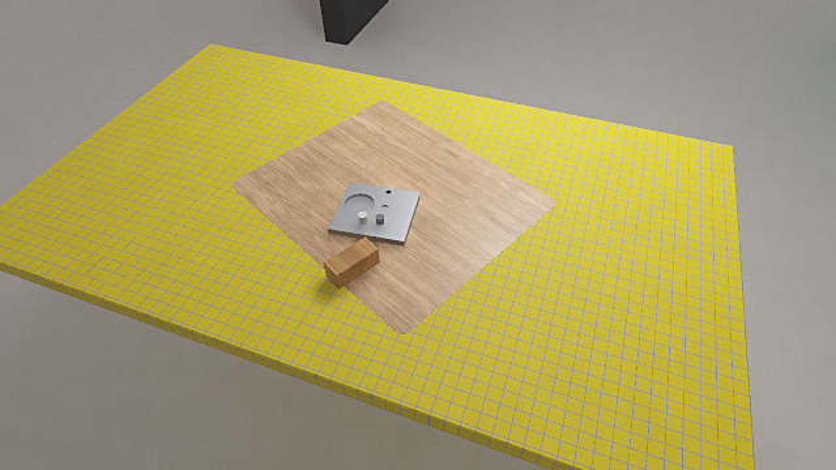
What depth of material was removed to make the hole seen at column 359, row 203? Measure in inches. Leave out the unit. 0.2
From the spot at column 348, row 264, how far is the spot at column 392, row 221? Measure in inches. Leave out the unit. 4.5
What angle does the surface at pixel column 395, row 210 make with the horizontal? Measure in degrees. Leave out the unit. 1
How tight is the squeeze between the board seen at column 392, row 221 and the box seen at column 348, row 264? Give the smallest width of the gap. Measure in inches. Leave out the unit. 0.8
